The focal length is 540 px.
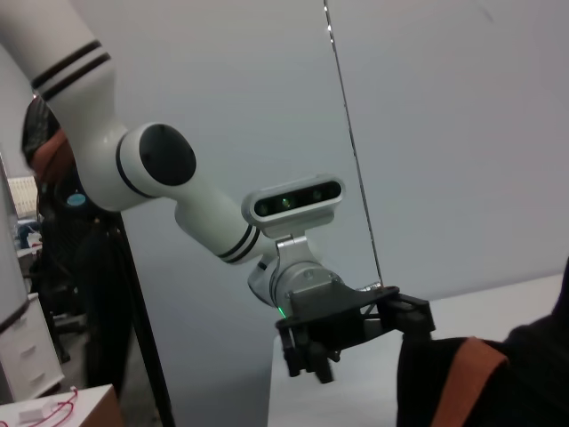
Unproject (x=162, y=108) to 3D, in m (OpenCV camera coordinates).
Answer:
(-0.202, -0.167, 0.852)

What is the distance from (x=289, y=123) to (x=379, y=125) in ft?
0.466

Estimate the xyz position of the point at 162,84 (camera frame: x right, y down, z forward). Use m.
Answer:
(-0.200, -0.204, 0.846)

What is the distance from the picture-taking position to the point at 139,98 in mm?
849

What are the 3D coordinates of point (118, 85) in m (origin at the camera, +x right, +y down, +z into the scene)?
(-0.268, -0.201, 0.846)

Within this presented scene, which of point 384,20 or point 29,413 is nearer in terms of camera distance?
point 384,20

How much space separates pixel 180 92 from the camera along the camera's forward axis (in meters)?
0.848

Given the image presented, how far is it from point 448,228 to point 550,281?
169mm

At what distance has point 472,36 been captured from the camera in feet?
2.709

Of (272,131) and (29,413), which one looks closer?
(272,131)

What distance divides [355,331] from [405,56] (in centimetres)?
55.7

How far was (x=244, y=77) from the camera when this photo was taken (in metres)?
0.845

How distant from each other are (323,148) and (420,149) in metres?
0.153

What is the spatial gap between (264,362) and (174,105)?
44.4cm

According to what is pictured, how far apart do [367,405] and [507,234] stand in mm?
435

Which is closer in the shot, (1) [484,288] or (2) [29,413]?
(1) [484,288]

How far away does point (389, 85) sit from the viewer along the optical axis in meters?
0.842

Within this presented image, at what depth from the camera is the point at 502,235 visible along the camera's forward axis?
86.8 cm

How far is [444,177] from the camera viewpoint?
0.858 meters

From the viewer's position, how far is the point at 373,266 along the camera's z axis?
2.887 ft

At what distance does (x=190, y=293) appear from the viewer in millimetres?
891
